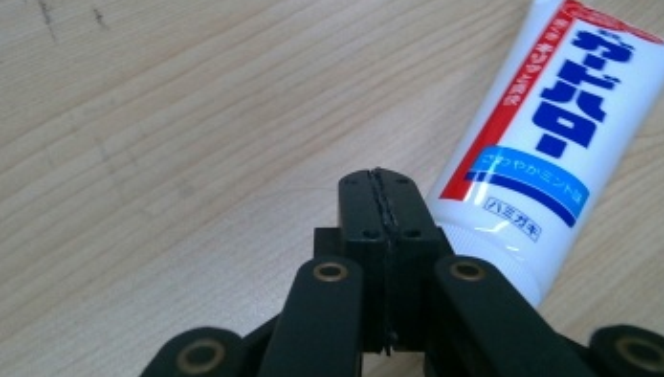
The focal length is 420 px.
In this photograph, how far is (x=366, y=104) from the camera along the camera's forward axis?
0.164m

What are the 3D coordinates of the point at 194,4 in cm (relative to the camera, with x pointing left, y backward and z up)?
(6.3, -18.8, 8.4)

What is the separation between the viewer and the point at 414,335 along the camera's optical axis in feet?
0.265

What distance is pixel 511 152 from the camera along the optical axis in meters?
0.118

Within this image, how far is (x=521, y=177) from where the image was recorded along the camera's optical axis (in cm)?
11.4

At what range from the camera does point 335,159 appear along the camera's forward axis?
0.154 m

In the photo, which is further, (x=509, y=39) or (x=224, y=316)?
(x=509, y=39)

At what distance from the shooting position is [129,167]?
15.5 cm

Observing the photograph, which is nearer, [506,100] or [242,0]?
[506,100]

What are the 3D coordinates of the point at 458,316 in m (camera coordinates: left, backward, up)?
(-0.019, -0.063, -0.019)

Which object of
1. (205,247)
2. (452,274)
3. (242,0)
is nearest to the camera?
(452,274)

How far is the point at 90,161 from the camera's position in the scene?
157mm

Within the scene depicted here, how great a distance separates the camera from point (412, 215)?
0.086 m

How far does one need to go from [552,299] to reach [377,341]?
0.079m

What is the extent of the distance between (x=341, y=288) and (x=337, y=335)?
0.038 feet

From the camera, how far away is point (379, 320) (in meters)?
0.081

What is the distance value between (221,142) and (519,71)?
0.357 feet

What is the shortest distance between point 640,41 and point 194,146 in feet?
0.553

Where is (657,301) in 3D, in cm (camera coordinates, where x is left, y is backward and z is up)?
(-10.3, -13.1, -3.6)

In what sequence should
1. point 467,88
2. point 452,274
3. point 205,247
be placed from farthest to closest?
1. point 467,88
2. point 205,247
3. point 452,274

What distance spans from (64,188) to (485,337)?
15.5 centimetres

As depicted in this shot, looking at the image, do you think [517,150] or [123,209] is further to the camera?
[123,209]

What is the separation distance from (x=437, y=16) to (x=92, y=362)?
7.27 inches
